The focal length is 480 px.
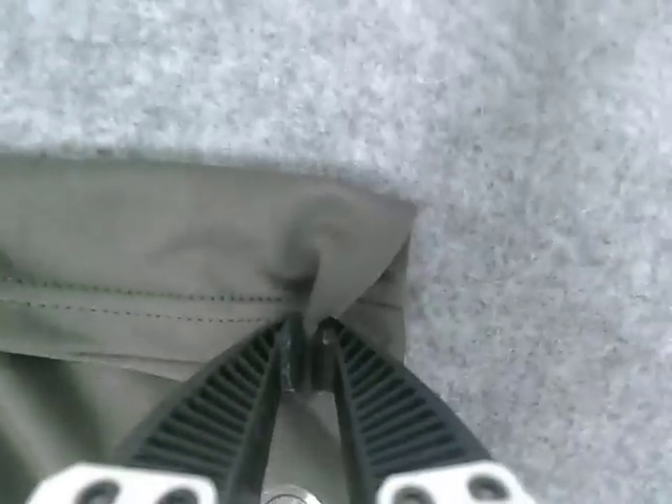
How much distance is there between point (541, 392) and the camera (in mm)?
151

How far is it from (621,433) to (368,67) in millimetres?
141

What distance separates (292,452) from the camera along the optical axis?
0.137 metres

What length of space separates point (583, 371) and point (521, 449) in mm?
32

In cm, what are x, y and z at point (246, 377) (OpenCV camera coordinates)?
(-1.9, 2.9, 10.7)

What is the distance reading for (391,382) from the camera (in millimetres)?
104

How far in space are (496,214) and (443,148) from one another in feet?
0.085

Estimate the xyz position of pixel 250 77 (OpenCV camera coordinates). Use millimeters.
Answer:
(-23, -49, 136)

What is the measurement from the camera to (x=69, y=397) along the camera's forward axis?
132mm

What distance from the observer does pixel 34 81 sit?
0.131 m

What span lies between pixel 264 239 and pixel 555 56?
0.102 m

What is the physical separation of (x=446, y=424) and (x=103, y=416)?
0.314 feet

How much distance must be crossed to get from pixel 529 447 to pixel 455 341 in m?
0.043

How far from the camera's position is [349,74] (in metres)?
0.138

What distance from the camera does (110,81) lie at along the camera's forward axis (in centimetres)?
13.3

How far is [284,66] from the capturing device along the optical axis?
0.447ft

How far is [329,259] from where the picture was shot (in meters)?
0.130

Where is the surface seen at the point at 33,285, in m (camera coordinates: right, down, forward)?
(-0.080, 0.010, 0.129)
